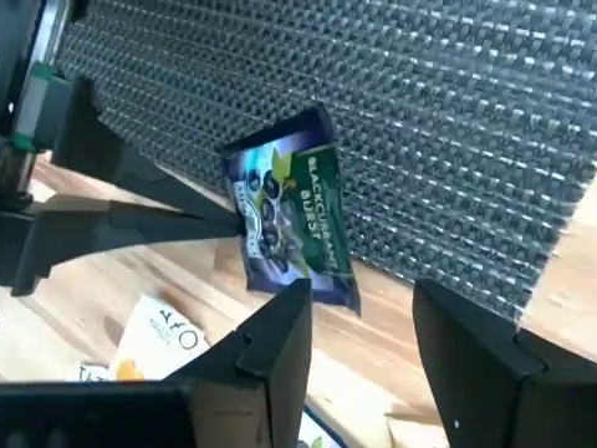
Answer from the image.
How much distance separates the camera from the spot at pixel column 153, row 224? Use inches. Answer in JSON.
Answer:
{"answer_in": 6.5}
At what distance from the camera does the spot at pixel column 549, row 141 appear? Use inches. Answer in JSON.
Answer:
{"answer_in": 4.5}
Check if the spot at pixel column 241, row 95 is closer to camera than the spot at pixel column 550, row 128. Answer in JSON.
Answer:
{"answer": false}
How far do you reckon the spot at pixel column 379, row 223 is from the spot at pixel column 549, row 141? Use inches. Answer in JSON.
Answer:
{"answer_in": 2.4}
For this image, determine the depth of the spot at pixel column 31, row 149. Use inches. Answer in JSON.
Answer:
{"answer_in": 5.5}
